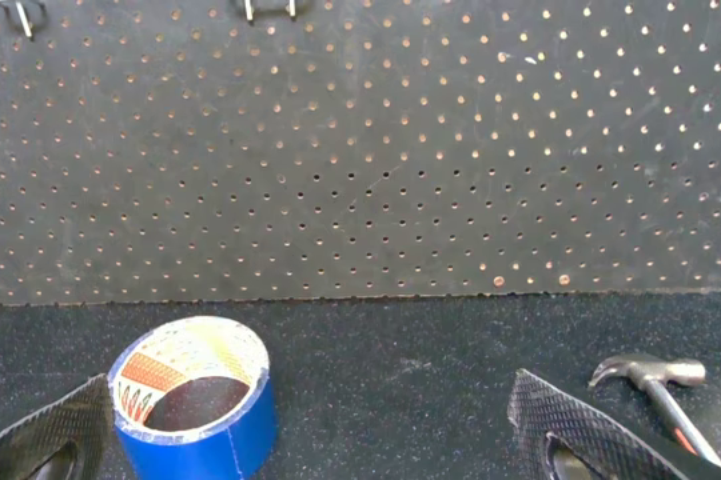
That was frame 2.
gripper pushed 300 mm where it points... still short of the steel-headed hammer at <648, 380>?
No.
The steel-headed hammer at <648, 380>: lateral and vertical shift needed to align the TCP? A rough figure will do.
201 mm to the right; 123 mm down.
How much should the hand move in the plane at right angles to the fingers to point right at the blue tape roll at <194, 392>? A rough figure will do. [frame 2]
81 mm to the left; 152 mm down.
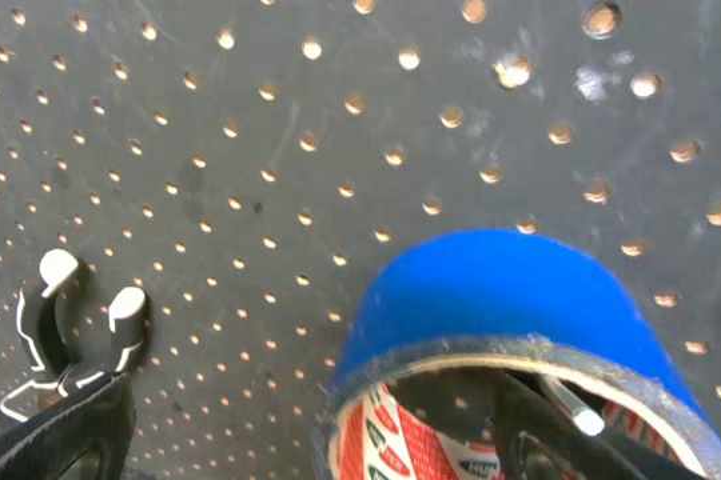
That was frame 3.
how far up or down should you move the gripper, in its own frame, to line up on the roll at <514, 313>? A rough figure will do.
13 mm up.
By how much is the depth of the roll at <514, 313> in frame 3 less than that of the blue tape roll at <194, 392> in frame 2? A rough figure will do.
193 mm.
